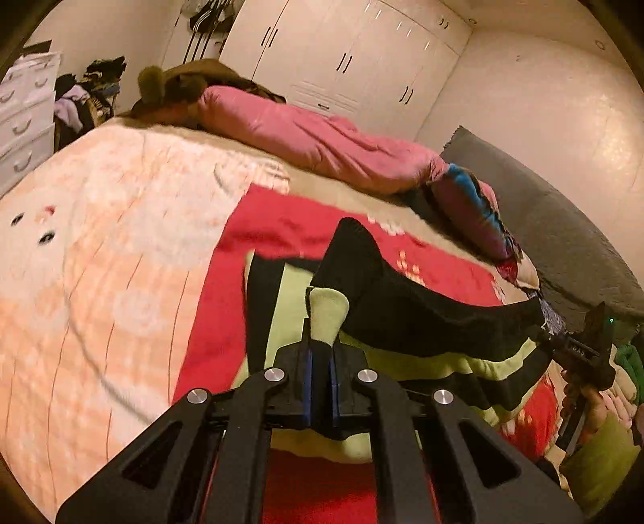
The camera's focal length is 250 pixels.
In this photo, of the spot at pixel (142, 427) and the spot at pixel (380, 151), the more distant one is the spot at pixel (380, 151).
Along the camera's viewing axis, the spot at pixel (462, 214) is 815 mm out.
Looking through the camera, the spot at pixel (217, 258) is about 328 mm away.
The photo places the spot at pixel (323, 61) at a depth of 1845 mm.
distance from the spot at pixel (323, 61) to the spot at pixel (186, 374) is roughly 2706 mm
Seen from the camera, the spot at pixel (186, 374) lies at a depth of 199 mm.
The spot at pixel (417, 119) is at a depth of 2438 mm.
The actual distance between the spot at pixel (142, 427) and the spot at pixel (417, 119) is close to 3264 mm.
